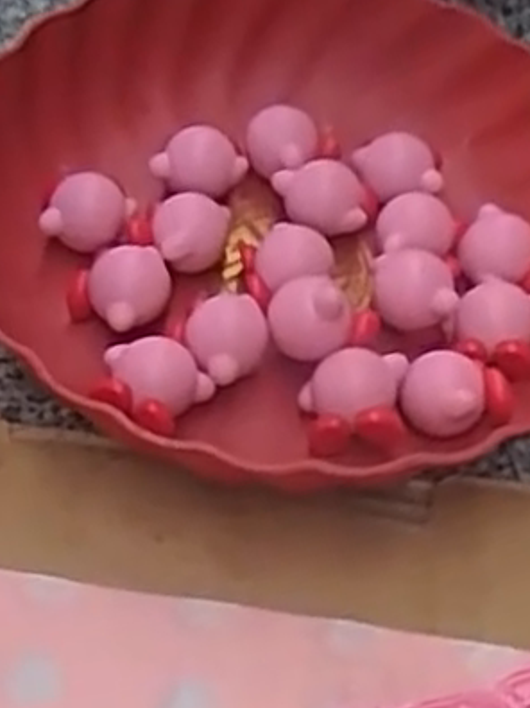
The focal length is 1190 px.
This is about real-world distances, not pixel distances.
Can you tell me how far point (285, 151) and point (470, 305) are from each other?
0.093 m

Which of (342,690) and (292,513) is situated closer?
(342,690)

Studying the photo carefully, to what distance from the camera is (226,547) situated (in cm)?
38.3

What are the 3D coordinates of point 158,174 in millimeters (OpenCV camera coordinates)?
(-41, -68, 460)

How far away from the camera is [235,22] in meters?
0.505

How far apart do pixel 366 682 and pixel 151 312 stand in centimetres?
14.8

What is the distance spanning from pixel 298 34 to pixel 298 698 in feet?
0.945

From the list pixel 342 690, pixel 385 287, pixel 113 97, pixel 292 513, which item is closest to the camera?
pixel 342 690

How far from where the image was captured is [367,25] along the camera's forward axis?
50.7 cm

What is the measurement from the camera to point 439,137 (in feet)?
1.646

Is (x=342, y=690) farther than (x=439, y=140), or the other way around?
(x=439, y=140)

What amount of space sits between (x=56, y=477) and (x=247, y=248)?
11.5 centimetres

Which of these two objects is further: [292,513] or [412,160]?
[412,160]

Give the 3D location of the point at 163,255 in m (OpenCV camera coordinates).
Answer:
(-0.037, -0.035, 0.429)

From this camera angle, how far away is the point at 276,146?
0.469 meters

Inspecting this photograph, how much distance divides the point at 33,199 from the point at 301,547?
0.534 feet

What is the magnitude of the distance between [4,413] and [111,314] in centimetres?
5.1

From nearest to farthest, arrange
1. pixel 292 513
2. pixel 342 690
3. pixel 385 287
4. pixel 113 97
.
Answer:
1. pixel 342 690
2. pixel 292 513
3. pixel 385 287
4. pixel 113 97

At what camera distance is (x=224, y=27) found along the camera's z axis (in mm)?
505

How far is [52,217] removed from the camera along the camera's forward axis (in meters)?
0.436

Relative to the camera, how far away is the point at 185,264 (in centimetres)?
43.6

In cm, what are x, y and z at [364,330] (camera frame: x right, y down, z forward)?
(3.4, -0.8, 41.8)

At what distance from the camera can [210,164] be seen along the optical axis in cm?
45.7
